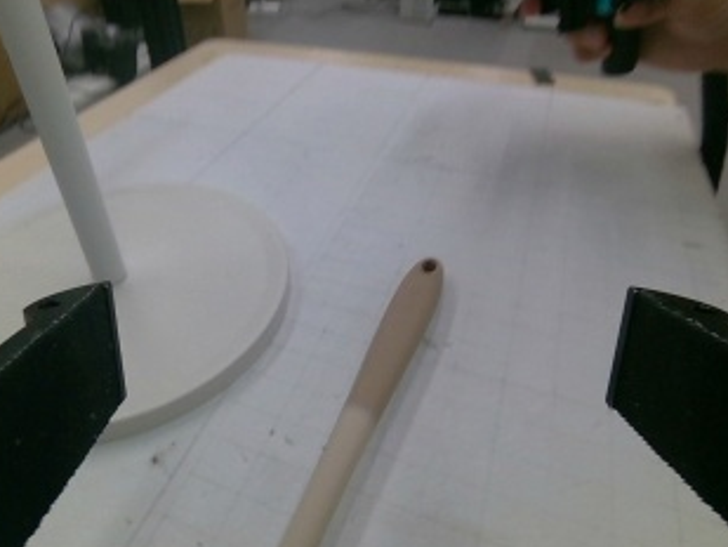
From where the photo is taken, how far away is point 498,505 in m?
0.21

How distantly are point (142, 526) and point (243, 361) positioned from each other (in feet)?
0.28

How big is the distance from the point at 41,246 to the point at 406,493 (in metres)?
0.27

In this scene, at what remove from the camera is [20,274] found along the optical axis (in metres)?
0.28

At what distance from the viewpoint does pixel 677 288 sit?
31.9 centimetres

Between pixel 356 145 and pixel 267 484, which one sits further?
pixel 356 145

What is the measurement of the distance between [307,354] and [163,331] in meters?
0.08

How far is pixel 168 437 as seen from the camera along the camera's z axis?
0.22m

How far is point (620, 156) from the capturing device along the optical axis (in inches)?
17.53

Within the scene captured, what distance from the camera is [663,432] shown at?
86 mm

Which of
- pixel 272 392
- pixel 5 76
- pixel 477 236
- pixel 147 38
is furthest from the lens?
pixel 5 76

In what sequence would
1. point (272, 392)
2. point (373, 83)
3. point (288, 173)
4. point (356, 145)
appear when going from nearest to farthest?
1. point (272, 392)
2. point (288, 173)
3. point (356, 145)
4. point (373, 83)

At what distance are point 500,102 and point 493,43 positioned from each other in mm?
2286

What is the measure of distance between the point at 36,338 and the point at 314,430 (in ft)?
0.60

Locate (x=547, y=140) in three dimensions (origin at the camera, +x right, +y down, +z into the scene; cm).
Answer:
(15.9, -11.7, 46.5)

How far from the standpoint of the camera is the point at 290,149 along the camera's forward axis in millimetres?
439

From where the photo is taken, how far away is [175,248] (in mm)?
312

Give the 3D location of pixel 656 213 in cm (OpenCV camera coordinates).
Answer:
(20.5, -4.2, 38.1)

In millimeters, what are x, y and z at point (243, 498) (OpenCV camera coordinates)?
(-50, 93, 206)

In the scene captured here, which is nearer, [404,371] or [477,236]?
[404,371]

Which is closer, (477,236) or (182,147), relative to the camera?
(477,236)

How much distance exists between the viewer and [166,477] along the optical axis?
210 mm
